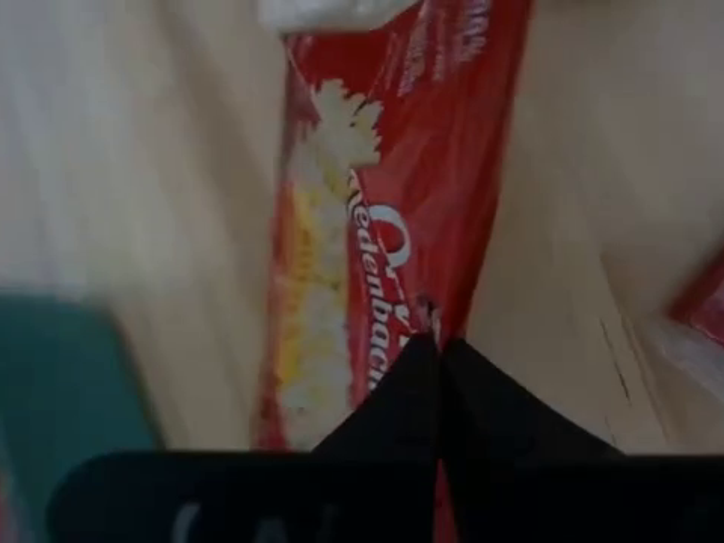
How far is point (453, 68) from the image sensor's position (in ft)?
0.354

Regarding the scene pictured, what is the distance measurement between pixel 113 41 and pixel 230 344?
17.5 centimetres

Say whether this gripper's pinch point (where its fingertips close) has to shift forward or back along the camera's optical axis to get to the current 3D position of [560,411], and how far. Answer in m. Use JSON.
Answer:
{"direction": "forward", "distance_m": 0.060}

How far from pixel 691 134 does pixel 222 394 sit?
8.52 inches

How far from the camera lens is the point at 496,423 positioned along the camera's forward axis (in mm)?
66

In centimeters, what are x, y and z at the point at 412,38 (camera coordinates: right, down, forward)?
(1.2, -5.5, 11.5)

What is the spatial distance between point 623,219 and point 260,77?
6.56 inches

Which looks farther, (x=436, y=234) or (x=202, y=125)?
(x=202, y=125)

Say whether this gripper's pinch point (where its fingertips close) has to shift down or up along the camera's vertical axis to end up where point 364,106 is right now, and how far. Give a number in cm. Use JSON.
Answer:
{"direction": "up", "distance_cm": 6.2}

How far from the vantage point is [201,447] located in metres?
0.236

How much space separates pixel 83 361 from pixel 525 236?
19.2 centimetres

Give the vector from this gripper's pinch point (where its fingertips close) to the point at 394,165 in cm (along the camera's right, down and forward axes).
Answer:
(-1.0, -4.5, 0.8)

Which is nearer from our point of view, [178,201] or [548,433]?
[548,433]

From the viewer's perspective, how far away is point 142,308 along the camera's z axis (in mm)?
255

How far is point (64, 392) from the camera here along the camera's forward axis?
200 millimetres

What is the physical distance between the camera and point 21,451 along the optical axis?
0.173 metres

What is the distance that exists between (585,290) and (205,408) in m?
0.177

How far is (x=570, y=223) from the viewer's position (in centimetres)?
16.9

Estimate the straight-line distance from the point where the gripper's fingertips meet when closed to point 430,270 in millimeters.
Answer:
21

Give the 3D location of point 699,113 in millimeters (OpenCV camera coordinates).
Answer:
(111, -52, 152)

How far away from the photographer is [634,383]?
0.521 ft

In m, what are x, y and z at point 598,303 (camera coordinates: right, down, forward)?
(0.082, 0.011, 0.164)

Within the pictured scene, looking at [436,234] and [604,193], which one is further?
[604,193]

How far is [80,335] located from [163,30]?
15.4 cm

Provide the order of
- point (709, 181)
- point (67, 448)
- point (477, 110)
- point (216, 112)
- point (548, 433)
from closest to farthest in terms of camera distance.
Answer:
point (548, 433)
point (477, 110)
point (709, 181)
point (67, 448)
point (216, 112)

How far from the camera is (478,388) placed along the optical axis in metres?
0.077

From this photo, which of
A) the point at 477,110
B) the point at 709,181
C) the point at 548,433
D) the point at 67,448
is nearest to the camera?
the point at 548,433
